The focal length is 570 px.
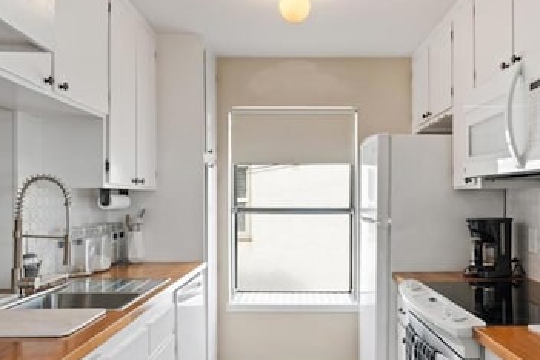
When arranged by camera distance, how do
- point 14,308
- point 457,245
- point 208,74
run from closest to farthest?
point 14,308 < point 457,245 < point 208,74

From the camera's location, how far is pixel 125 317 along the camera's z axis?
1974 mm

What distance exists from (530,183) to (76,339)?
2.18 m

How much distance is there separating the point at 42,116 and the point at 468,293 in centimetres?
210

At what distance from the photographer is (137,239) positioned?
371 cm

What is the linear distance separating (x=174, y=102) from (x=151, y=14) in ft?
1.97

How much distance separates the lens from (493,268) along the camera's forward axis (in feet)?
9.52

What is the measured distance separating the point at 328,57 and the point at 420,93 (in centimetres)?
80

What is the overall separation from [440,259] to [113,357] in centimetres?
196

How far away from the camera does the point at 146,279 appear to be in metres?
2.92

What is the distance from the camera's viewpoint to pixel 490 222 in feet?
9.48

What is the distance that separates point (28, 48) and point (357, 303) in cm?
323

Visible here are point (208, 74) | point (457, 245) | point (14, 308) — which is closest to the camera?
point (14, 308)

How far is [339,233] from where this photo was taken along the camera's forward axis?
174 inches

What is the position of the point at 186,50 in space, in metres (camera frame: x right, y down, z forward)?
(-0.53, -0.85, 3.84)

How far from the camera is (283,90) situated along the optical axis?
433cm

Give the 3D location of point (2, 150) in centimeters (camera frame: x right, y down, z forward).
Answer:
(-112, -12, 252)

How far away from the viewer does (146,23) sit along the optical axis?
11.7 ft

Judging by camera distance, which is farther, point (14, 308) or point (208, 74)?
point (208, 74)

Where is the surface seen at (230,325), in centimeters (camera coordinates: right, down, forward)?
(-29, 109, 428)

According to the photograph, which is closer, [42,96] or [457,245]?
[42,96]

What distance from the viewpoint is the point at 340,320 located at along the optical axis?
4.19 m

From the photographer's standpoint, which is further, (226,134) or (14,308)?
(226,134)
